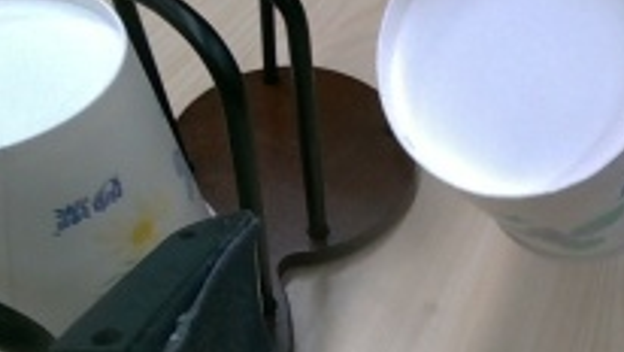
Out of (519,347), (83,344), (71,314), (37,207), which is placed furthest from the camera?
(519,347)

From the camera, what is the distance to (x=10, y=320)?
4.77 inches

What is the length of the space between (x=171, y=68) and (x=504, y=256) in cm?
18.8

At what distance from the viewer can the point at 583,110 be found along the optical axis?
10.4 cm

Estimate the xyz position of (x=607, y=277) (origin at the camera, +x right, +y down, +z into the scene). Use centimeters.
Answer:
(12.4, 4.2, 25.7)

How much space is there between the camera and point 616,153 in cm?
9.7

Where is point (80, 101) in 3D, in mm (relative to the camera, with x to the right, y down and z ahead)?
(-43, -14, 136)

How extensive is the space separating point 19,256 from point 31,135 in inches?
1.17

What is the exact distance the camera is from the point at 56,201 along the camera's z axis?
139 millimetres

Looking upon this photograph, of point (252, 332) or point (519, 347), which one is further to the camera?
point (519, 347)

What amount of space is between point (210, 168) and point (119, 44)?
0.14 metres

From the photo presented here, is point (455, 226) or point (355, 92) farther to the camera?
point (355, 92)

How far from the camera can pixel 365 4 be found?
0.38 m

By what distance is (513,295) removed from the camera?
0.835 ft

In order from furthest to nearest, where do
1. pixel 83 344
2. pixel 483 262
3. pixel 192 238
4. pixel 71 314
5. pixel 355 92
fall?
1. pixel 355 92
2. pixel 483 262
3. pixel 71 314
4. pixel 192 238
5. pixel 83 344

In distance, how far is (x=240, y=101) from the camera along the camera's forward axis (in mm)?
167

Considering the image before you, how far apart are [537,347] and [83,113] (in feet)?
0.60

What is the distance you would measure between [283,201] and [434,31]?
0.529 ft

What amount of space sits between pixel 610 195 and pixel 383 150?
0.18 meters

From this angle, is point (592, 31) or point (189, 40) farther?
point (189, 40)

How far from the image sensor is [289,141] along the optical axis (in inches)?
11.65

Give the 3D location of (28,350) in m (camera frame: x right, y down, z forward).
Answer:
(-0.046, 0.029, 0.119)

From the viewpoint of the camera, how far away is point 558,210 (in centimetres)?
11.2
